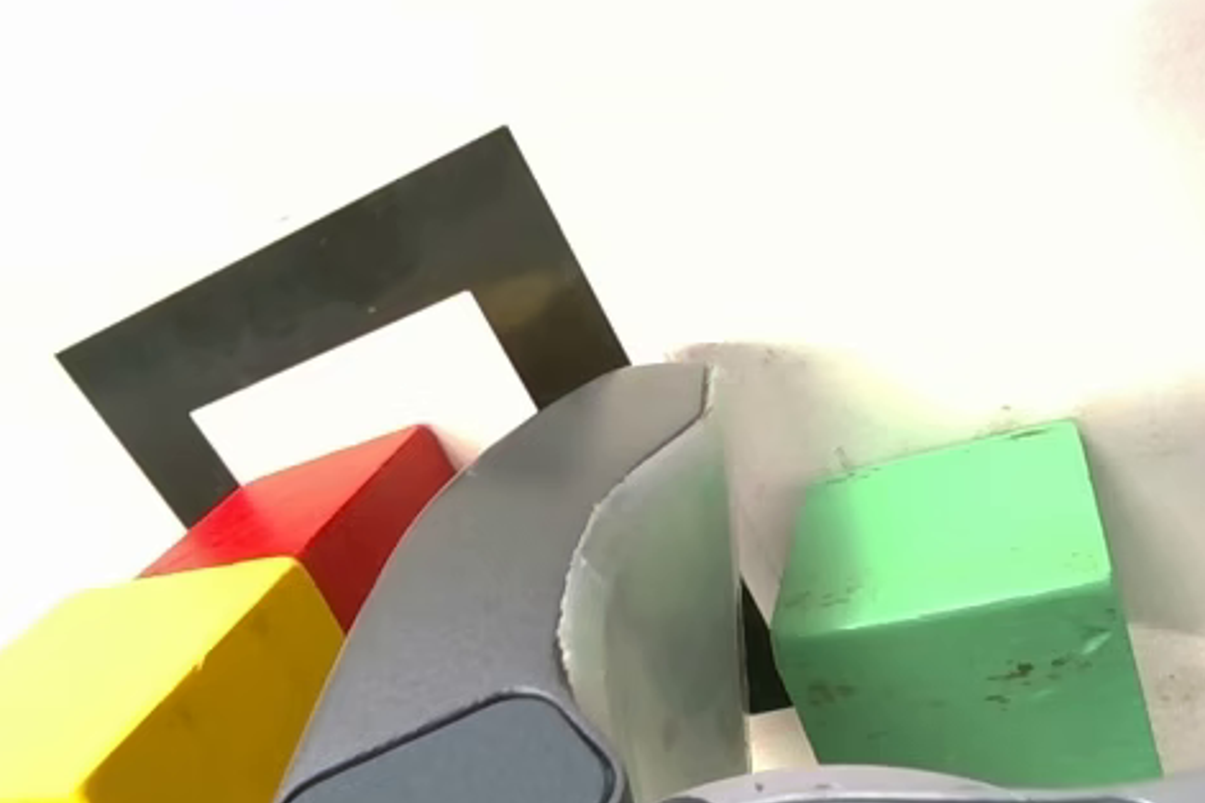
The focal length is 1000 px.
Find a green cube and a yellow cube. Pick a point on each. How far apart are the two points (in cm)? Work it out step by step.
Green cube: at (947, 630), depth ~ 11.4 cm
Yellow cube: at (90, 783), depth ~ 9.5 cm
Difference in the image plane ~ 8.7 cm
Depth difference = 11.4 - 9.5 = 1.9 cm
Total distance = sqrt(difference in the image plane**2 + depth difference**2) = sqrt(8.7**2 + 1.9**2) = 8.9 cm
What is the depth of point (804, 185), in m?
0.132
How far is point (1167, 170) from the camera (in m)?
0.121
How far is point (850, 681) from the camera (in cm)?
12.0
